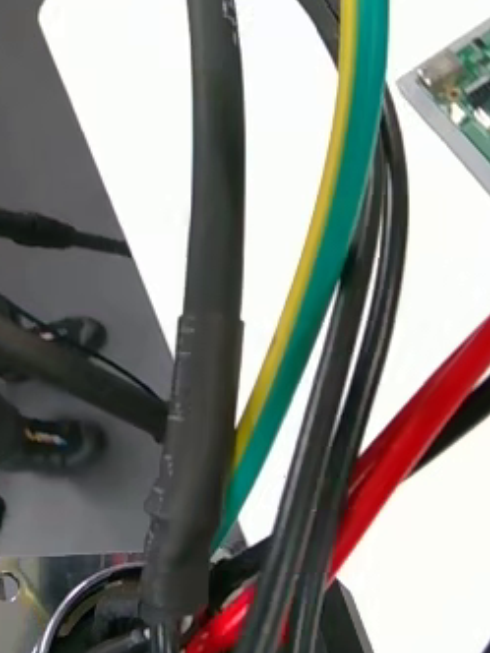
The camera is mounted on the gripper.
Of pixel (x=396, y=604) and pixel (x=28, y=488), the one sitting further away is pixel (x=28, y=488).
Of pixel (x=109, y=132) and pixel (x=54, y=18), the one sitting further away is pixel (x=54, y=18).
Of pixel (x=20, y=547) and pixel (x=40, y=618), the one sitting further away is pixel (x=20, y=547).
